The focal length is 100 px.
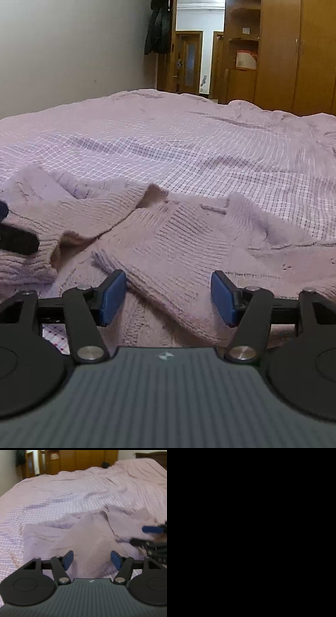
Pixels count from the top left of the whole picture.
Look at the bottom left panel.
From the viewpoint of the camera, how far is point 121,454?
2052 millimetres

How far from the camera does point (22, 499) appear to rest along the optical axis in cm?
47.8

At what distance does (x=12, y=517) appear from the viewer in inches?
13.13

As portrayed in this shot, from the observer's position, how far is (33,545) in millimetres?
224

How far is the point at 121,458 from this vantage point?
2.118 metres

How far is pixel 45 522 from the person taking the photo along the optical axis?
11.40 inches

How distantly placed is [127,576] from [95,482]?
731 mm

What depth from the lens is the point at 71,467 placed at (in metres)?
2.242

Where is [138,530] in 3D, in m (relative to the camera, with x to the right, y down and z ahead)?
(0.164, -0.009, 0.256)

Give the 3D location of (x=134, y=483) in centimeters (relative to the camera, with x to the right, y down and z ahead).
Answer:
(37.2, -37.4, 57.3)

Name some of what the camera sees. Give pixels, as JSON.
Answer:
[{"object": "small lilac knitted garment", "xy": [85, 539]}]

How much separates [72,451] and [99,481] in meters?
2.242

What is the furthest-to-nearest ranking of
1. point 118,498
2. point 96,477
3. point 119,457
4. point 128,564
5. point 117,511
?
point 119,457, point 96,477, point 118,498, point 117,511, point 128,564

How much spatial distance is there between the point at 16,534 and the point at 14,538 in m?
0.018

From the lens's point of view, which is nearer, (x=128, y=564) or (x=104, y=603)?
(x=104, y=603)

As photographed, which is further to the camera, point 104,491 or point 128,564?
point 104,491

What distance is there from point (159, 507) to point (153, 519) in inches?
8.41

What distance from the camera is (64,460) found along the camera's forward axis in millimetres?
2061
